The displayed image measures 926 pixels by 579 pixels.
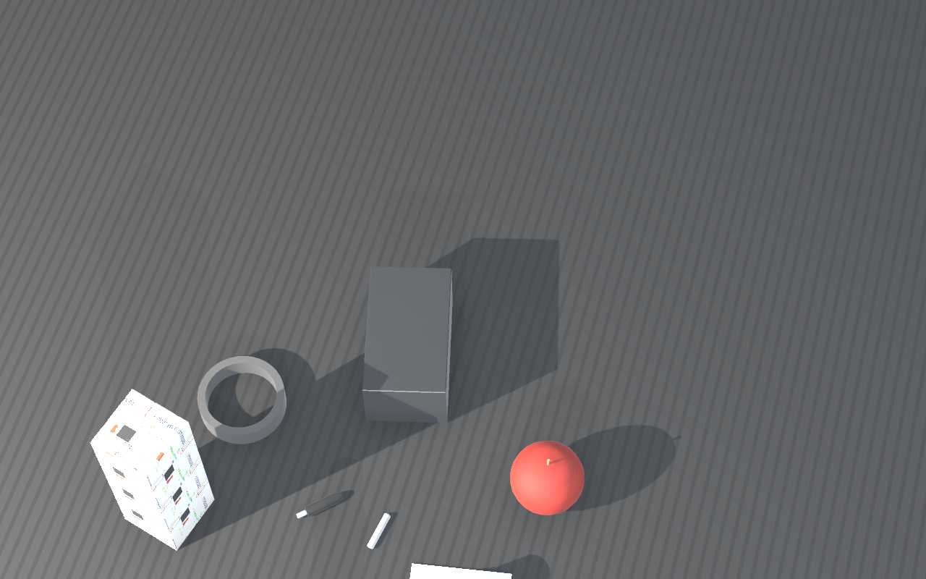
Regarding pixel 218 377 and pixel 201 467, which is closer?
pixel 201 467

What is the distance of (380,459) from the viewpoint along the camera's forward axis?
6.368 ft

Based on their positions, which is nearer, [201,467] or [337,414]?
[201,467]

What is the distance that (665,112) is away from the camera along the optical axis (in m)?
2.151

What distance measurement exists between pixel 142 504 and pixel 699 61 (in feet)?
2.791

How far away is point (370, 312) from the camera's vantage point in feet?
6.373

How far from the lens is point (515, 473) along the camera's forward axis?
1874mm

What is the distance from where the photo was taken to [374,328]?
6.343ft

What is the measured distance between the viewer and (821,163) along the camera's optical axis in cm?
211.4

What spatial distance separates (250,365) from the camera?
6.477 ft

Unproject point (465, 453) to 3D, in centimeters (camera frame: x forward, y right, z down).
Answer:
(194.4, 0.3, 17.3)

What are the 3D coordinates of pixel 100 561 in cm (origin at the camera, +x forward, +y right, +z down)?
(189.0, -37.2, 27.9)

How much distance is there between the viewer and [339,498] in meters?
1.911

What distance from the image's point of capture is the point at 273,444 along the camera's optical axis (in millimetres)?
1951

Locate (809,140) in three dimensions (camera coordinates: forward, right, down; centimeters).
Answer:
(212.9, 40.1, -17.2)

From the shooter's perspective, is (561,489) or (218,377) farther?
(218,377)

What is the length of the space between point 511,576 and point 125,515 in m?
0.402

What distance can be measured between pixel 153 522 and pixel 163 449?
14.7cm

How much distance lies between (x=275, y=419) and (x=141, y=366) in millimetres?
169

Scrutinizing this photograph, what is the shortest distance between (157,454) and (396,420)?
313 mm

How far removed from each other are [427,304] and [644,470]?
28.8 cm
